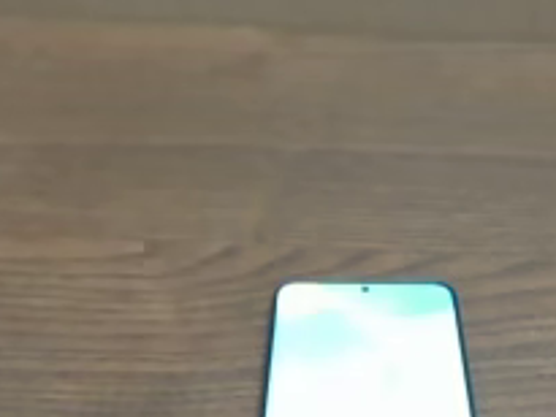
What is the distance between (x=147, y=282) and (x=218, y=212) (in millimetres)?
59

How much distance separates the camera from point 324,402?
1.040 ft

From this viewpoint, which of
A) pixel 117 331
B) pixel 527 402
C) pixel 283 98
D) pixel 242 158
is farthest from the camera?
pixel 283 98

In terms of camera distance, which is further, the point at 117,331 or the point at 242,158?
the point at 242,158

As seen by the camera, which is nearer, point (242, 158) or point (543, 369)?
point (543, 369)

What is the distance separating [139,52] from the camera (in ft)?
1.929

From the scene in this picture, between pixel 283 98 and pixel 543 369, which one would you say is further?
pixel 283 98

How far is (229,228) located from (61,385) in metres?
0.113

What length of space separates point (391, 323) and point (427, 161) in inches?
5.71

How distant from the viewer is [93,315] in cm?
37.4

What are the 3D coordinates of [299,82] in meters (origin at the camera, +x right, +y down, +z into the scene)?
(0.015, -0.079, 0.550)

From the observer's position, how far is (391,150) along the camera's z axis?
0.478m

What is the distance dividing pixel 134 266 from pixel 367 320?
0.360 feet

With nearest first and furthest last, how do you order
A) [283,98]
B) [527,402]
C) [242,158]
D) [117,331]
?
[527,402] < [117,331] < [242,158] < [283,98]

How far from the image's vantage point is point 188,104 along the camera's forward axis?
52.5cm

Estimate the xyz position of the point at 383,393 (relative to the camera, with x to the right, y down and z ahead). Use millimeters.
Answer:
(39, 66, 319)

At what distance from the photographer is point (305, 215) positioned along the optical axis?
0.430 metres

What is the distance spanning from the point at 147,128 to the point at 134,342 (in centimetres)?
17.2

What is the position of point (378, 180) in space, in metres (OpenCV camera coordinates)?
(0.053, -0.015, 0.455)

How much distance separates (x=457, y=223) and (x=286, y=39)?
23.7cm

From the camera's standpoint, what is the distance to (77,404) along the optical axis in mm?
333

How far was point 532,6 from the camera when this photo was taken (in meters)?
0.594

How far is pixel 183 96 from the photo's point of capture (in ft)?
1.755
